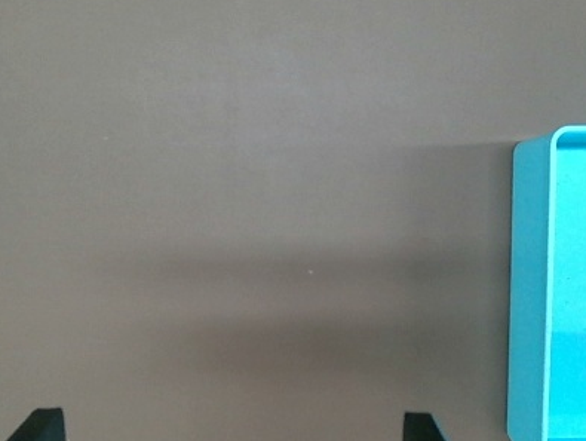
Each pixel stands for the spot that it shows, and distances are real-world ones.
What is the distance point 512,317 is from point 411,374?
0.114 meters

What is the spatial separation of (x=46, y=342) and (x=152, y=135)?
23.4 cm

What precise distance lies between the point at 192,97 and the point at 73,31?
129mm

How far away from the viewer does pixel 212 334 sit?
57.2cm

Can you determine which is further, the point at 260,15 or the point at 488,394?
the point at 488,394

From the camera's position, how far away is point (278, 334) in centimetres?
57.3

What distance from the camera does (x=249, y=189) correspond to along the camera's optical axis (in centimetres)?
55.8

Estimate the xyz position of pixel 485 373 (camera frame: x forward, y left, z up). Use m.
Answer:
(0.580, -0.193, -0.153)

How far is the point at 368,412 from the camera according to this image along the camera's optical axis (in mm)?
582

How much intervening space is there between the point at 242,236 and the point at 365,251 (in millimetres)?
121

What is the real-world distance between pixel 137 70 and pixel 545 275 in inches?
16.14

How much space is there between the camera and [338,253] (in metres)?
0.565

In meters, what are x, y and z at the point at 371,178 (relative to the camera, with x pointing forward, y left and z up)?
(0.558, -0.076, 0.040)

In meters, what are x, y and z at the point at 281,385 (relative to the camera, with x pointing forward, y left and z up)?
(0.578, 0.012, -0.166)

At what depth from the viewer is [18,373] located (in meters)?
0.574

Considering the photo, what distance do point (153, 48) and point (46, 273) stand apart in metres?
0.246

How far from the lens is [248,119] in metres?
0.551

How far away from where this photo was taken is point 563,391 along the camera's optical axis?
579 millimetres

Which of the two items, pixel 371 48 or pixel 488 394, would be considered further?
pixel 488 394

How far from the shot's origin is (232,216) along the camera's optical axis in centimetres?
56.0
